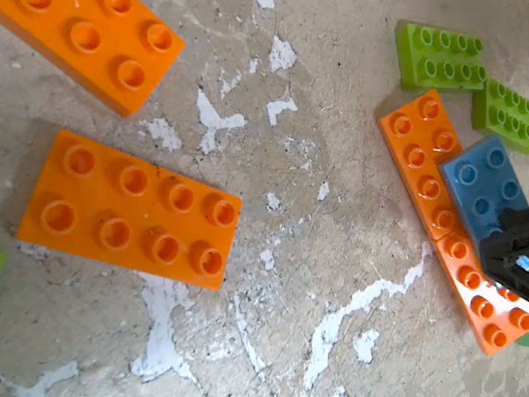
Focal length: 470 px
### If a spotlight crossed the photo starting at the left edge, would it light the blue brick at [481, 175] after or before lighting the centre? Return JSON.
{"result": "after"}

### To drag the blue brick at [481, 175] toward the middle of the image, which side of it do you hold, right or left? Return JSON.
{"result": "left"}

